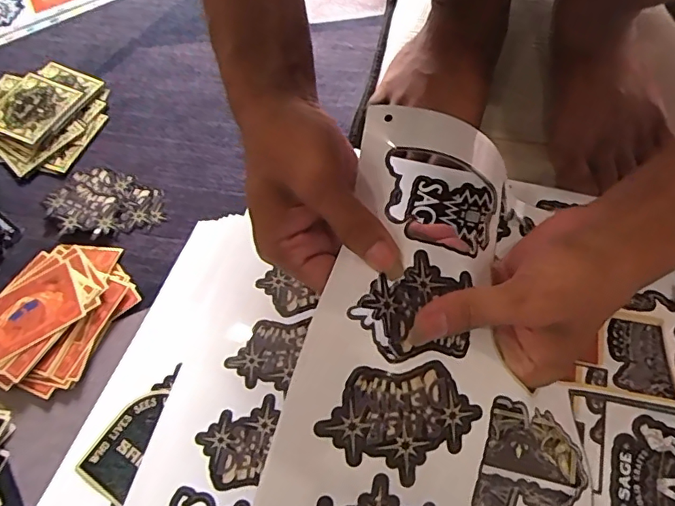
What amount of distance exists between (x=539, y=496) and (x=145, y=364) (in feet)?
0.86

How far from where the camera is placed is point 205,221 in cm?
40.6

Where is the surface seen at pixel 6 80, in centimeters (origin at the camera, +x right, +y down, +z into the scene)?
(-30.9, -16.2, 50.5)

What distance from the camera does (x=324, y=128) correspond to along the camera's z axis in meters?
0.26

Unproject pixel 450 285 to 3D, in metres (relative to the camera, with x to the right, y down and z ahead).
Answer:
(0.060, 0.017, 0.264)

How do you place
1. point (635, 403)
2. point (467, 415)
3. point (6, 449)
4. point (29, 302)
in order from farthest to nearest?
point (29, 302) > point (6, 449) > point (635, 403) > point (467, 415)

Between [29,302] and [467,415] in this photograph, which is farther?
[29,302]

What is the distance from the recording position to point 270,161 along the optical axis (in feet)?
0.86

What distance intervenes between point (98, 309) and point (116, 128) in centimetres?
17.9

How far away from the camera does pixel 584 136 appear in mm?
382

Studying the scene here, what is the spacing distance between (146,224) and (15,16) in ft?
1.02

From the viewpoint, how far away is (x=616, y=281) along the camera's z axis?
0.760ft

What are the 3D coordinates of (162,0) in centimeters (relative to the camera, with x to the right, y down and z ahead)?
(-18.2, -26.5, 55.0)

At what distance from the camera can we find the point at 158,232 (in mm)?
421

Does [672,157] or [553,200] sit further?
[553,200]

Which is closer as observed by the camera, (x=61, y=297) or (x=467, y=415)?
(x=467, y=415)

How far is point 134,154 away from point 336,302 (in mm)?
281

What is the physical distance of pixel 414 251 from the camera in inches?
10.48

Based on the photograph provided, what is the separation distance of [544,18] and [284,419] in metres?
0.45

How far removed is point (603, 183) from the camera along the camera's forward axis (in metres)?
0.37

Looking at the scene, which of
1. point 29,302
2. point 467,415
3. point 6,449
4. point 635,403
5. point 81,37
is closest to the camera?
point 467,415

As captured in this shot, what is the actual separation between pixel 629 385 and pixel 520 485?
0.09 metres

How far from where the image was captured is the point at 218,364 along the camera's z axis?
0.34 meters
